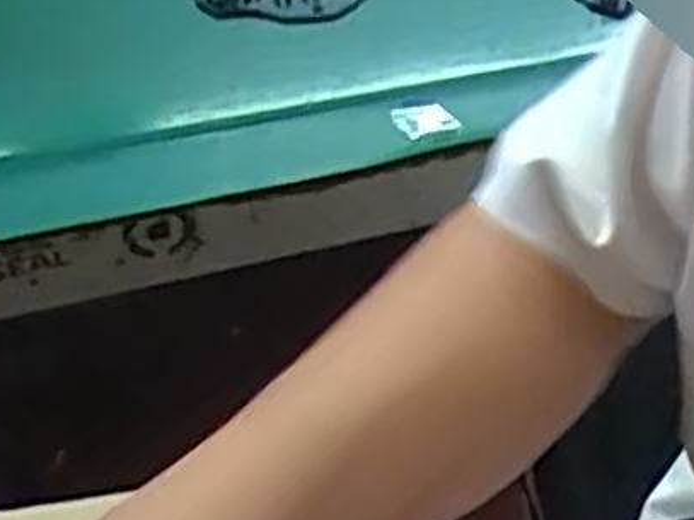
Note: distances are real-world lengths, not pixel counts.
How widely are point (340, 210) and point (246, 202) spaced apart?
2.05 inches

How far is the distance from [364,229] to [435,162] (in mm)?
54

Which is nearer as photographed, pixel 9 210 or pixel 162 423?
pixel 9 210

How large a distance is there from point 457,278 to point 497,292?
0.013 metres

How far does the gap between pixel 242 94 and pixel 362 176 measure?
0.098m

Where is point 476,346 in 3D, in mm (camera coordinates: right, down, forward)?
(40, 27, 333)

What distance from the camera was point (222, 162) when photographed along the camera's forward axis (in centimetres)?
58.8

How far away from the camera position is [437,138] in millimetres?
569

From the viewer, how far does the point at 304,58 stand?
64.0 centimetres

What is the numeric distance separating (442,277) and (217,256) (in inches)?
9.26

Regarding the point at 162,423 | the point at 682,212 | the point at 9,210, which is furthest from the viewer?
the point at 162,423

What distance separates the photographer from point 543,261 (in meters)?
0.364

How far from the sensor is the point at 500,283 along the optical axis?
35.2 centimetres

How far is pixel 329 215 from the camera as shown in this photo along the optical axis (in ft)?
1.870

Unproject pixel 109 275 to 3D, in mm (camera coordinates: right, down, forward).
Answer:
(-116, 7, 553)

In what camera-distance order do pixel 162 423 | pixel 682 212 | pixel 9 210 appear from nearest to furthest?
pixel 682 212 → pixel 9 210 → pixel 162 423

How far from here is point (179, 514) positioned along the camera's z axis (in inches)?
9.93

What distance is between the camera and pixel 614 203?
1.114 ft

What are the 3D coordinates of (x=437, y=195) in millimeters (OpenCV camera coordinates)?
(48, -35, 580)

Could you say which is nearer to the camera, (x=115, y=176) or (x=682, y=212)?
(x=682, y=212)

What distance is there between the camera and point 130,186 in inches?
22.40

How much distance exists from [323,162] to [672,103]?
311mm
